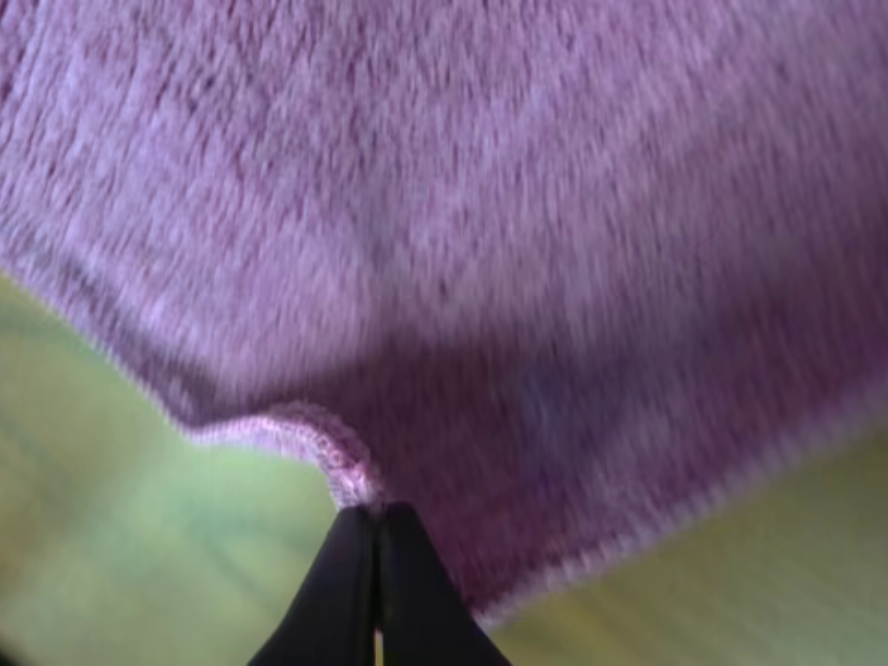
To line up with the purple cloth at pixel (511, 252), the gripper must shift right.
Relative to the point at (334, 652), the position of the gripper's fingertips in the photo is higher.
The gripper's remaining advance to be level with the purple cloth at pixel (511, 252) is 37 mm.
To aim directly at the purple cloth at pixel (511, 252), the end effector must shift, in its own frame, up.
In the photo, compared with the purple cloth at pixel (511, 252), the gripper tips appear lower.
